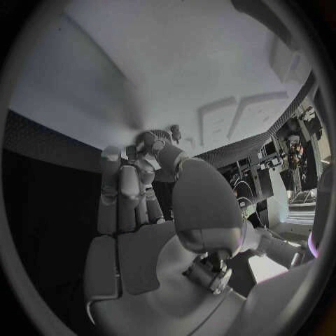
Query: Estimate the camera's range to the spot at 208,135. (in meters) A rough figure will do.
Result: 0.17
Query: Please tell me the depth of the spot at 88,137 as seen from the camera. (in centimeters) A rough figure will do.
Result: 10
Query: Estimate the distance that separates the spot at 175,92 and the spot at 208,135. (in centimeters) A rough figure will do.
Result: 11
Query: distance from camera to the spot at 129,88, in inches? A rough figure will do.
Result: 3
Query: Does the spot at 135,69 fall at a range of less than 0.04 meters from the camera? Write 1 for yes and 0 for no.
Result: 0
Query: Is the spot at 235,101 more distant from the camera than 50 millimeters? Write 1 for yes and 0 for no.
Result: 1
